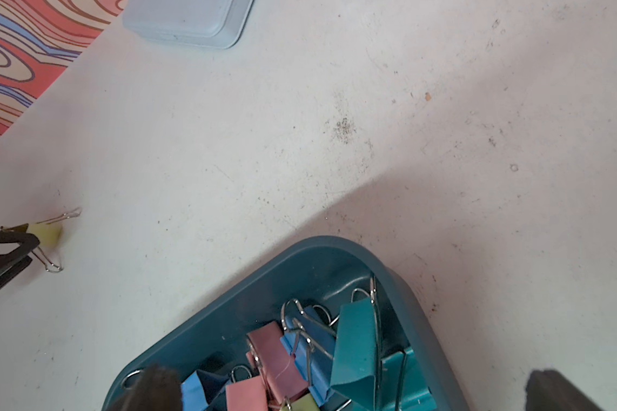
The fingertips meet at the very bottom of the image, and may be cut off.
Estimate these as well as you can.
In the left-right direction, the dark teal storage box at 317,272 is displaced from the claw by thirty millimetres to the left.
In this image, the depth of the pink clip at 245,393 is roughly two hundred fifty millimetres.
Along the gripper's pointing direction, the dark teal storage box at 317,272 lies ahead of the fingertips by one hundred twenty-three millimetres.
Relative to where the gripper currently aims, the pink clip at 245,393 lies eighty-one millimetres to the left and one hundred forty-three millimetres down.
